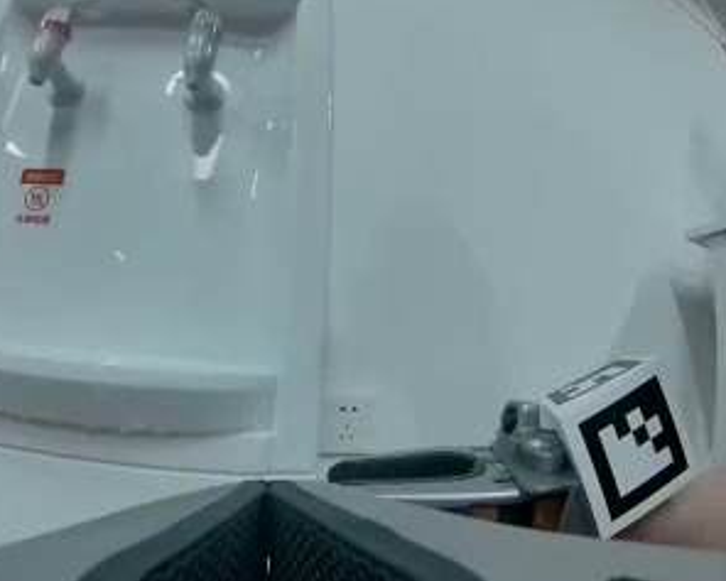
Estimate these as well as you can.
(1) Depth-wise, which is further back, the cabinet at (62, 503) or the point at (386, 479)?
Solution: point at (386, 479)
(2) The point at (577, 398) closer than 0.09 meters to the lens?
Solution: nope
(3) How far into the scene is the point at (285, 496), counting from the camera? In m, please. Number only.
Solution: 0.091
(4) Does the point at (408, 491) fall at a range of less than 0.09 meters from the camera?
Solution: nope
(5) The cabinet at (62, 503) is how far from the point at (192, 459)? In m, please. Number only.
Solution: 0.084
